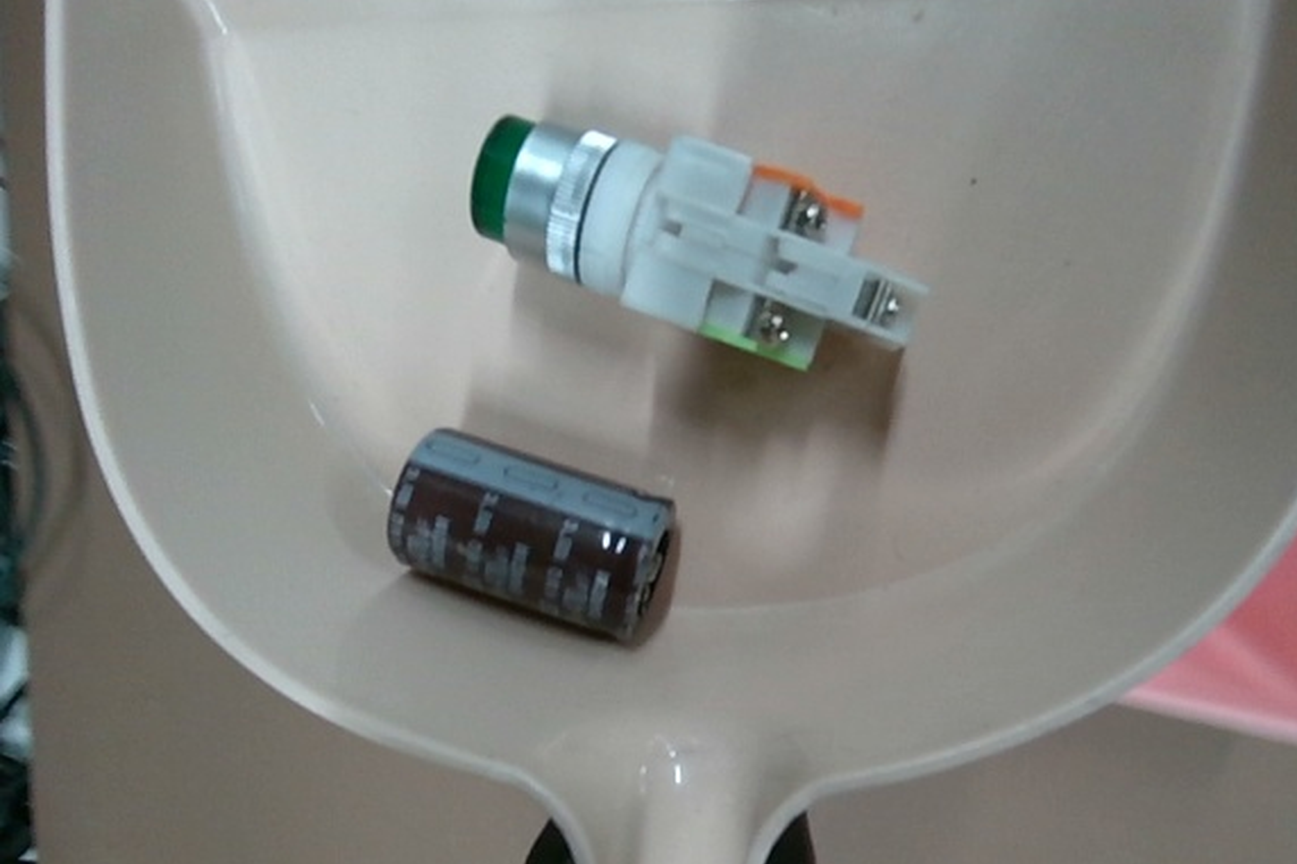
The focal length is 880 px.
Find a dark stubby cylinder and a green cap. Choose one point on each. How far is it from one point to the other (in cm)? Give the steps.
Dark stubby cylinder: pixel (533, 534), depth ≈ 19.1 cm
Green cap: pixel (499, 178), depth ≈ 18.6 cm
Gap across the image ≈ 7.6 cm
Depth gap = 19.1 − 18.6 = 0.5 cm
Straight-line distance = √(gap across the image² + depth gap²) = √(7.6² + 0.5²) = 7.6 cm
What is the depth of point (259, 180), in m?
0.206
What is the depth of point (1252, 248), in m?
0.178
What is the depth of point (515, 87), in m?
0.196
